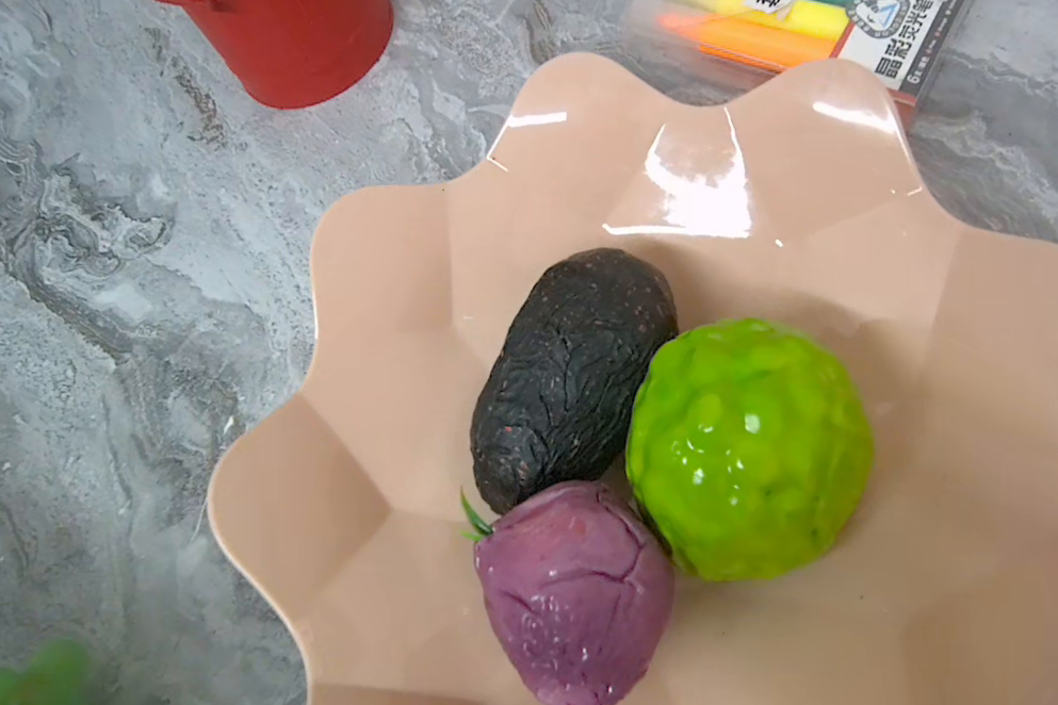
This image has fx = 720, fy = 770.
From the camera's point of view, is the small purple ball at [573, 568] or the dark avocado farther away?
the dark avocado
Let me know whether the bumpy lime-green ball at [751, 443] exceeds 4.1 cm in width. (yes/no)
yes
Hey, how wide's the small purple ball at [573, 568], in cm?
4.9 cm
